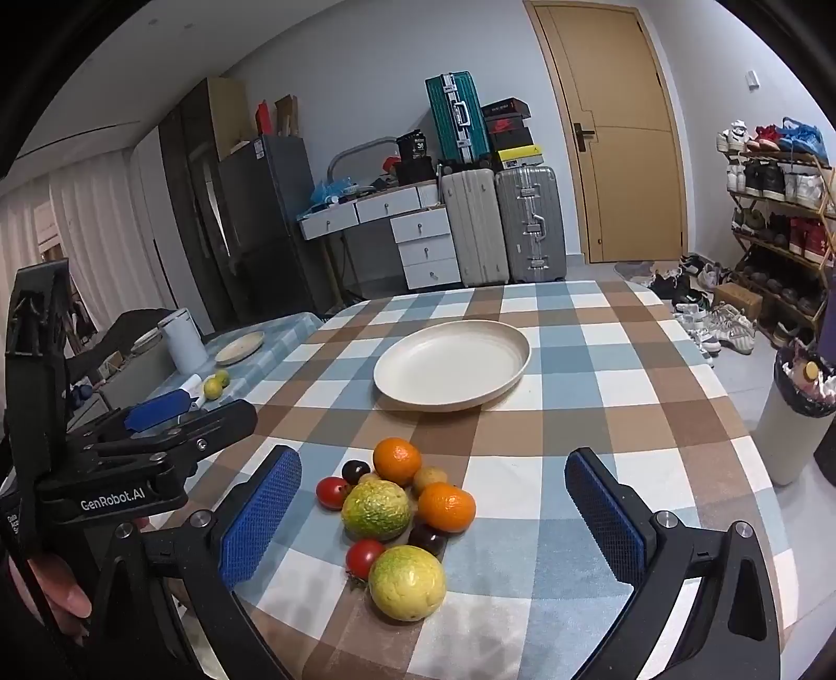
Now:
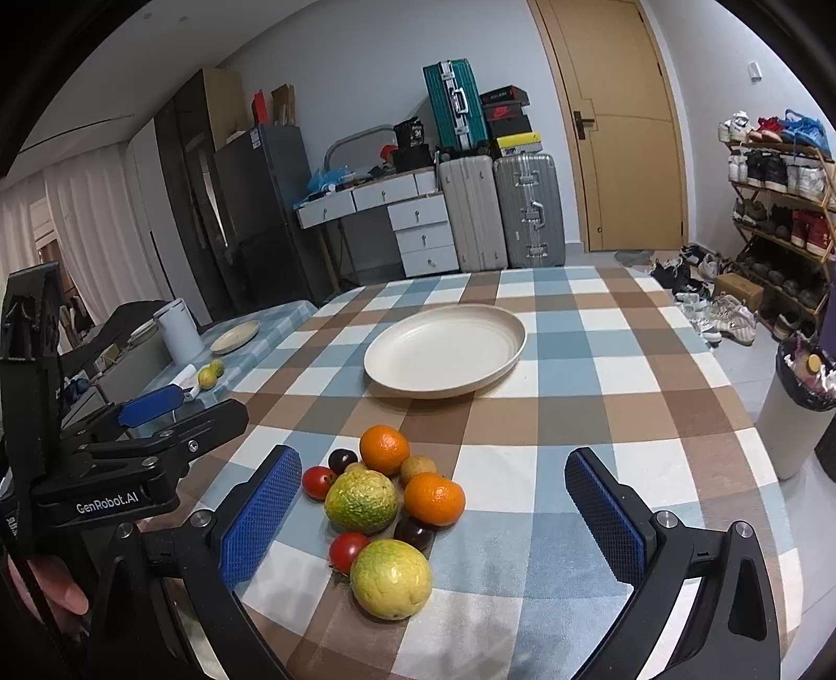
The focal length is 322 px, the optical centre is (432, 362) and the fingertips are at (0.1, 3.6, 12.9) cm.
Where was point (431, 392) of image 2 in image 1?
[440, 405]
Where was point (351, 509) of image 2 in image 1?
[368, 518]
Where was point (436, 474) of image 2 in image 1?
[447, 483]
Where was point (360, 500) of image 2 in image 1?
[377, 509]
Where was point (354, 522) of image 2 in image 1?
[370, 529]
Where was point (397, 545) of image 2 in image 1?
[413, 551]
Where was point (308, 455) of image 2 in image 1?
[319, 466]
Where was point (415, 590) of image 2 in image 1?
[431, 592]
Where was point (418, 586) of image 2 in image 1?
[434, 588]
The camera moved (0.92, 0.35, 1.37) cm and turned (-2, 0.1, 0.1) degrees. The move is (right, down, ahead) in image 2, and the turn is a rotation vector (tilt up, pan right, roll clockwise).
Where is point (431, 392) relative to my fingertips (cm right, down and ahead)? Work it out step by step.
In image 1: (440, 405)
Lens distortion: small
Without the rotation = (440, 405) rotated by (2, -0.1, -0.1) degrees = (439, 394)
Shift in x = 439 - 431 = 8 px, too small to triangulate
Estimated depth ~ 32.4 cm
Right of the camera = (x - centre x) * depth / focal length = (431 - 432) * 32.4 / 322 = -0.1 cm
Down from the camera = (y - centre y) * depth / focal length = (392 - 362) * 32.4 / 322 = 3.0 cm
From the fingertips = (right, down, depth) - fingertips = (-0.1, 3.0, 32.4) - (0.1, 3.6, 12.9) = (-0.2, -0.6, 19.5) cm
Between the fingers? no
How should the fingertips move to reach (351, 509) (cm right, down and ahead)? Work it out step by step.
In image 1: (368, 518)
Lens distortion: noticeable, but triangulation still works here
Without the rotation = (368, 518) rotated by (2, -0.1, -0.1) degrees = (369, 505)
Shift in x = 369 - 351 = 18 px
Pixels from centre = 369 - 432 = -63 px
Depth = (focal length * move right - pixels from centre * move ahead) / shift = (322 * 0.92 - (-63) * 1.37) / 18 = (296.24 - (-86.31)) / 18 = 382.55 / 18 = 21.3 cm
Right of the camera ~ -5.9 cm
Down from the camera ~ 10.9 cm
From the fingertips = (right, down, depth) - fingertips = (-5.9, 10.9, 21.3) - (0.1, 3.6, 12.9) = (-6.0, 7.3, 8.4) cm
Between the fingers? no
